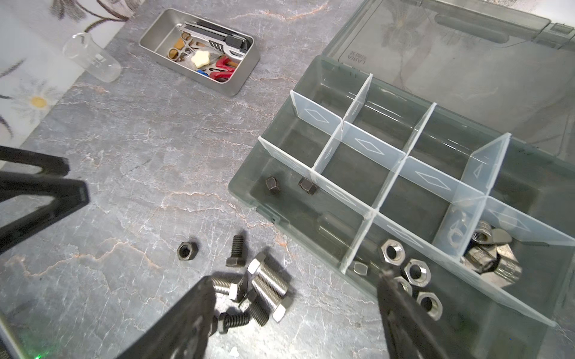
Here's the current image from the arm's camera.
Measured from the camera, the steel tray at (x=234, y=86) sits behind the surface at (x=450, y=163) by 3 inches.
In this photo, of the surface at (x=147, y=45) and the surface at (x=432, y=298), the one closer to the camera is the surface at (x=432, y=298).
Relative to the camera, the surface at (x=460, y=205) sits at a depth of 8 inches.
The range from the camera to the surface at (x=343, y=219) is 10 inches.
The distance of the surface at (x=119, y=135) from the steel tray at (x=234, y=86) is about 8 inches.
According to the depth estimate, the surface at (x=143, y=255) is 11 inches from the camera.
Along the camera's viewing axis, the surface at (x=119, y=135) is 13 inches out.
